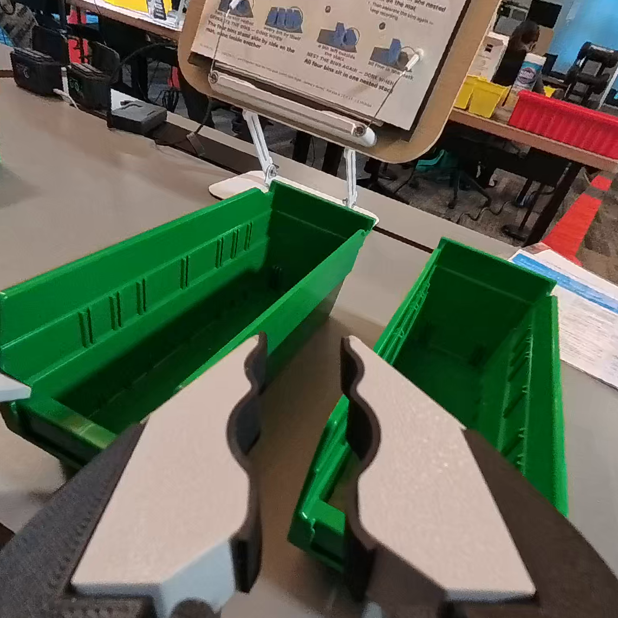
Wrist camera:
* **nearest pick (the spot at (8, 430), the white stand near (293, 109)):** spot at (8, 430)
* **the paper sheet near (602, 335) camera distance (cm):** 55.7
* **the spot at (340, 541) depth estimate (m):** 0.196
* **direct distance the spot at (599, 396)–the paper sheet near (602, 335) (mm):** 150
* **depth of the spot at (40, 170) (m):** 0.580
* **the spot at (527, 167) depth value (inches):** 69.6
